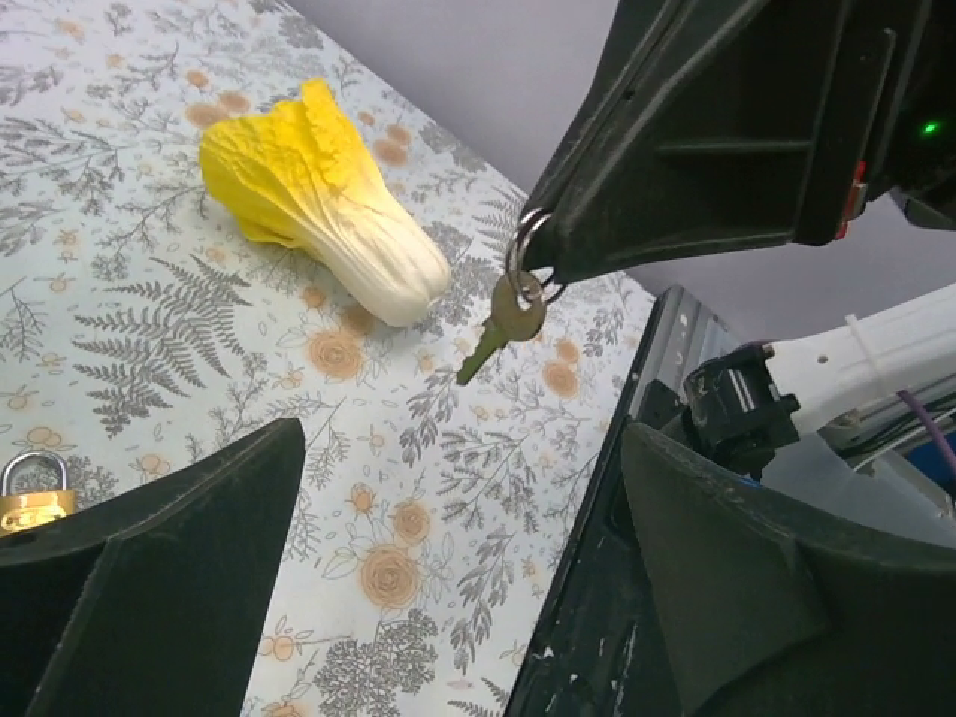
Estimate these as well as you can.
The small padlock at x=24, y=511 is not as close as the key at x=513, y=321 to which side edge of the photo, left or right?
Right.
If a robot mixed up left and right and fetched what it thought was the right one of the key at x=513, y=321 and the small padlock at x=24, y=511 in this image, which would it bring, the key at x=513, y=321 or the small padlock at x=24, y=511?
The small padlock.
